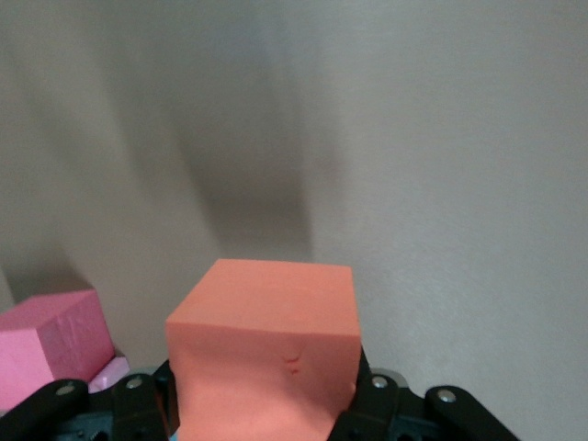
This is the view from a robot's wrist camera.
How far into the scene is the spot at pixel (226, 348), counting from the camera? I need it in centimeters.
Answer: 11.2
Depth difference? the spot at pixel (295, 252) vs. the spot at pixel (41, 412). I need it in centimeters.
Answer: 16.1
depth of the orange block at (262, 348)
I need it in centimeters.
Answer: 11.0
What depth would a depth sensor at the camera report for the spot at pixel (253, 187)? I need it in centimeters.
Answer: 24.9
